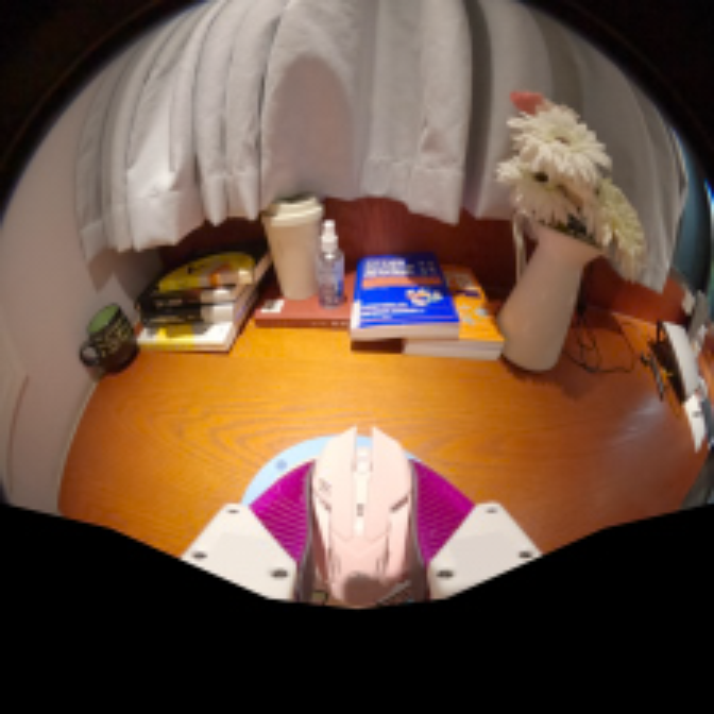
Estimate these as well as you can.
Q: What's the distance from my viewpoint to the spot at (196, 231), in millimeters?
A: 471 millimeters
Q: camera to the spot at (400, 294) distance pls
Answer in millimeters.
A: 405 millimeters
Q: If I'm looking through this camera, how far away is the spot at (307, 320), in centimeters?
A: 41.9 centimeters
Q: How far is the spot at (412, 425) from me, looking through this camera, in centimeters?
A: 31.3 centimeters
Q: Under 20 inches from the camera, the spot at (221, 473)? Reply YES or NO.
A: YES
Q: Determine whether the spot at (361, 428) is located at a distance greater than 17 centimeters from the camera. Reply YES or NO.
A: YES
